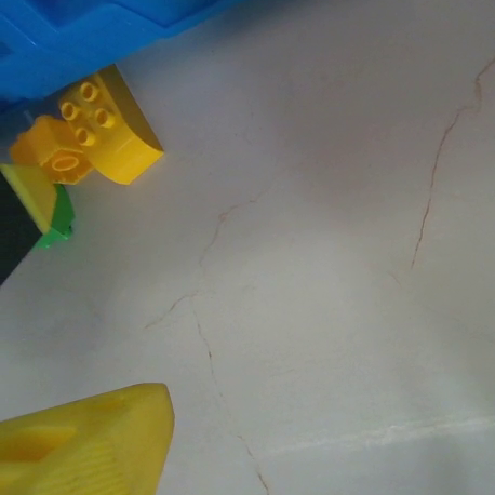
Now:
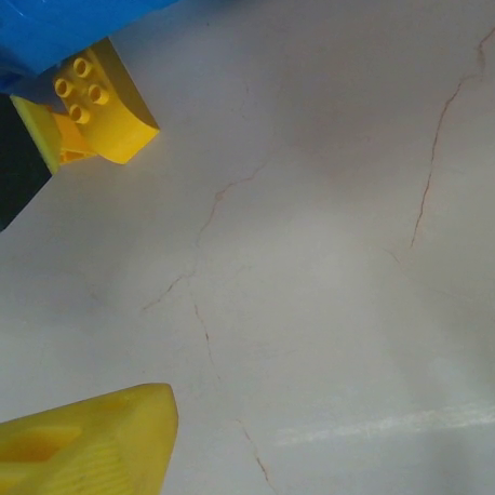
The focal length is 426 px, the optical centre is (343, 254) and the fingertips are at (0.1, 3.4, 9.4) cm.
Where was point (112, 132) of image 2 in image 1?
[117, 154]
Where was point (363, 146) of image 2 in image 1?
[365, 171]
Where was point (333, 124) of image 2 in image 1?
[335, 150]
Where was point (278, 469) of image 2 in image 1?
[279, 485]
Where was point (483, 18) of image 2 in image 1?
[480, 53]
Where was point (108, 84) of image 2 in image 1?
[115, 108]
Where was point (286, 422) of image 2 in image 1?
[288, 438]
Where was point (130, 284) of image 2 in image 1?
[133, 303]
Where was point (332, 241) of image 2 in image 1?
[333, 263]
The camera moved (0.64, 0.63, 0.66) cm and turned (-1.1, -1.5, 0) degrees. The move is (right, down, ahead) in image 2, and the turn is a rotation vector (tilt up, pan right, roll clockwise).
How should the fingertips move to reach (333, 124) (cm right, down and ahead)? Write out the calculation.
Match in image 1: (335, 150)
Lens distortion: small
Corrected for the turn = (335, 150) rotated by (1.1, 1.5, 0) degrees = (346, 141)
Shift in y = 141 - 124 = 17 px
Pixels from centre = 141 - 254 = -113 px
Depth = (focal length · move down - pixels from centre · move ahead) / shift = (426 · 0.63 - (-113) · 0.66) / 17 = (268.38 - (-74.58)) / 17 = 342.96 / 17 = 20.2 cm
Right of the camera = (x - centre x) · depth / focal length = (333 - 343) · 20.2 / 426 = -0.5 cm
Down from the camera = (y - centre y) · depth / focal length = (124 - 254) · 20.2 / 426 = -6.2 cm
From the fingertips = (right, down, depth) - fingertips = (-0.5, -6.2, 20.2) - (0.1, 3.4, 9.4) = (-0.6, -9.6, 10.8) cm
If I closed now, would that point be between the fingertips? no
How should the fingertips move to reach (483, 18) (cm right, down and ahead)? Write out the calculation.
Match in image 1: (480, 53)
Lens distortion: small
Corrected for the turn = (480, 53) rotated by (1.1, 1.5, 0) degrees = (494, 41)
Shift in y = 41 - 18 = 23 px
Pixels from centre = 41 - 254 = -213 px
Depth = (focal length · move down - pixels from centre · move ahead) / shift = (426 · 0.63 - (-213) · 0.66) / 23 = (268.38 - (-140.58)) / 23 = 408.96 / 23 = 17.8 cm
Right of the camera = (x - centre x) · depth / focal length = (483 - 343) · 17.8 / 426 = 5.8 cm
Down from the camera = (y - centre y) · depth / focal length = (18 - 254) · 17.8 / 426 = -9.9 cm
From the fingertips = (right, down, depth) - fingertips = (5.8, -9.9, 17.8) - (0.1, 3.4, 9.4) = (5.7, -13.3, 8.4) cm
If I closed now, would that point be between the fingertips? no
